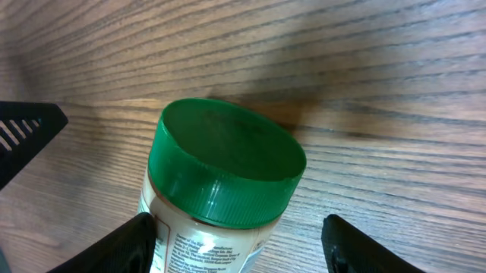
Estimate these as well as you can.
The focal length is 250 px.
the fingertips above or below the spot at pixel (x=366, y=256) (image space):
above
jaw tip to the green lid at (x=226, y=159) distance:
3cm
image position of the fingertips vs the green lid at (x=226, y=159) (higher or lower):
lower
